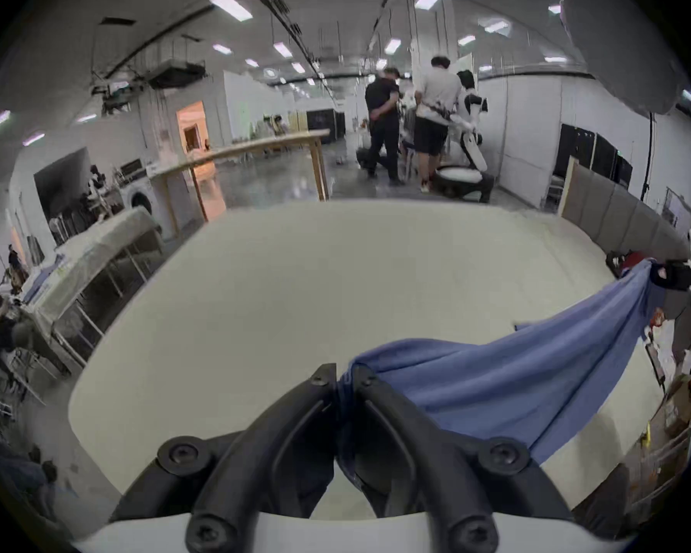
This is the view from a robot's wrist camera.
Measure how far the spot at [226, 169] and the spot at [525, 251] are from each other. Answer in millimetres. Approx. 6903 mm.
Quick one: depth of the spot at [324, 233] in millimetres? Approx. 736 mm.
Distance, the spot at [406, 123] to the spot at [299, 282] in millimetres? Approx. 2728 mm.
How far off is the spot at [525, 251] from whoever took this picture in millimetres? Approx. 603 mm.
